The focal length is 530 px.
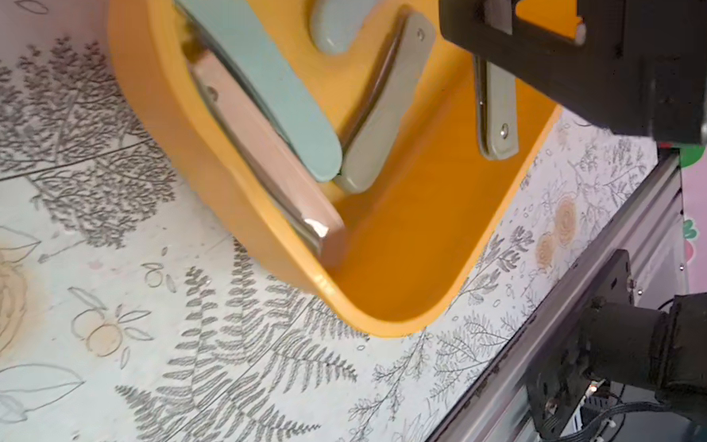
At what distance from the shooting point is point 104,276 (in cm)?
19.9

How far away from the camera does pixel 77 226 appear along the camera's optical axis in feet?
0.631

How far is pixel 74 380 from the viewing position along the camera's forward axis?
195 mm

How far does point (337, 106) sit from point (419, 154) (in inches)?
2.20

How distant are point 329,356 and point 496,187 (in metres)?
0.112

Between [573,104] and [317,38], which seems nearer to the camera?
[573,104]

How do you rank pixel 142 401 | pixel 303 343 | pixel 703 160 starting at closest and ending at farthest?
pixel 142 401 < pixel 303 343 < pixel 703 160

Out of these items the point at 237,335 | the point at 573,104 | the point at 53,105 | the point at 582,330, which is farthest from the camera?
the point at 582,330

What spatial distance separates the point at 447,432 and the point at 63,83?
0.269 meters

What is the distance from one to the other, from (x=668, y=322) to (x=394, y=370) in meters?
0.241

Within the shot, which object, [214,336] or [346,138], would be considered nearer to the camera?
[214,336]

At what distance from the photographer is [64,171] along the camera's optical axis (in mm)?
189

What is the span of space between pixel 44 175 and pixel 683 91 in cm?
19.2

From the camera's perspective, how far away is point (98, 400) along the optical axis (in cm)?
20.0

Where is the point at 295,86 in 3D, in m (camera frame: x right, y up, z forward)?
(-0.023, 0.052, 0.227)

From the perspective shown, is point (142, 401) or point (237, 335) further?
point (237, 335)

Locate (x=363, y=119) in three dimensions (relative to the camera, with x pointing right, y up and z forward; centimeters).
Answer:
(0.6, 4.6, 26.1)

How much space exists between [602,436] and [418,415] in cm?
27.6

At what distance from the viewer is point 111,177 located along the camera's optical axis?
198 mm

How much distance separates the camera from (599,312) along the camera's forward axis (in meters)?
0.431

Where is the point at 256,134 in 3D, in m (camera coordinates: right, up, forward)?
(-0.036, 0.031, 0.215)

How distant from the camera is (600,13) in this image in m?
0.143

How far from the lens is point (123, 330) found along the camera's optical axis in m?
0.204
